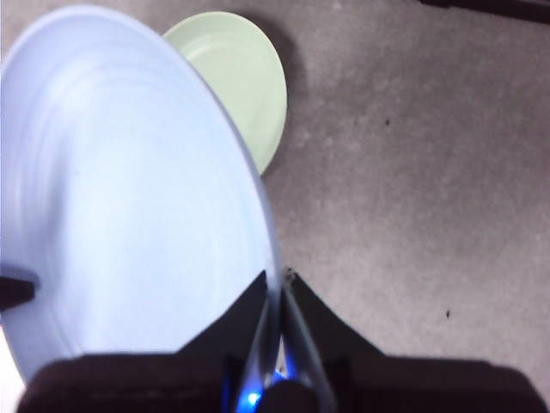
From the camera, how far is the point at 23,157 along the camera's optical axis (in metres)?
0.211

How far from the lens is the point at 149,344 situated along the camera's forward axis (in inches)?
7.55

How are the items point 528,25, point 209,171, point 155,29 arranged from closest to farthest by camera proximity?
point 209,171
point 528,25
point 155,29

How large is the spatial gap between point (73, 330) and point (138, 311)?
0.052 meters

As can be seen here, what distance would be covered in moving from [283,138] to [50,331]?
25.3 centimetres

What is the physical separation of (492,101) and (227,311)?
29.4 centimetres

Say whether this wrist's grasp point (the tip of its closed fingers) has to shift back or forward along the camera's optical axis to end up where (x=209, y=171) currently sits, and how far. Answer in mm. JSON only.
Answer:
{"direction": "forward", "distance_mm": 25}

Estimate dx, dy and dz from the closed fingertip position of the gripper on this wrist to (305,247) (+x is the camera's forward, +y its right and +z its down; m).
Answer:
(0.238, 0.023, 0.015)

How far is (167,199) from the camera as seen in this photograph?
17.7 centimetres

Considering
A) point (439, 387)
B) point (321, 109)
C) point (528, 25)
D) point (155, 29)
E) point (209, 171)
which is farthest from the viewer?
point (155, 29)

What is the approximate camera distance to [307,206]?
14.64 inches

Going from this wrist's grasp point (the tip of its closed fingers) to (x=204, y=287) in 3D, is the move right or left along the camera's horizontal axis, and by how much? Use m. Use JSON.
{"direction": "left", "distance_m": 0.034}

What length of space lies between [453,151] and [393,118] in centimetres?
5.7

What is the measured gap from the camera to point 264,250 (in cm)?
12.1

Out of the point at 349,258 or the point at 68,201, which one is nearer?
the point at 68,201

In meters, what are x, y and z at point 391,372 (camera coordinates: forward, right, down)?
(0.057, 0.016, 0.024)

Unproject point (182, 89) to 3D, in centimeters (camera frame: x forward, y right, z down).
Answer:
(15.2, -3.9, -4.5)

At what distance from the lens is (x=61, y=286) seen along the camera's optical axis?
0.219 metres

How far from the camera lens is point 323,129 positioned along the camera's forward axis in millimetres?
367

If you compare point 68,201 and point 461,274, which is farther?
point 461,274

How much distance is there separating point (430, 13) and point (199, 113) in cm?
26.6

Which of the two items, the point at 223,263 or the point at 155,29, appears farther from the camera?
the point at 155,29

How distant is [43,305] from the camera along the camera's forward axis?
0.221 metres

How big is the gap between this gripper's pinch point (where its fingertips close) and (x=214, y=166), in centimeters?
5.4

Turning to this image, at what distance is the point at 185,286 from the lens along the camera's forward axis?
178mm

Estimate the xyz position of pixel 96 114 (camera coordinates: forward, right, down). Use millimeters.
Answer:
(189, -90, -44)

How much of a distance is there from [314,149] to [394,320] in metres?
0.170
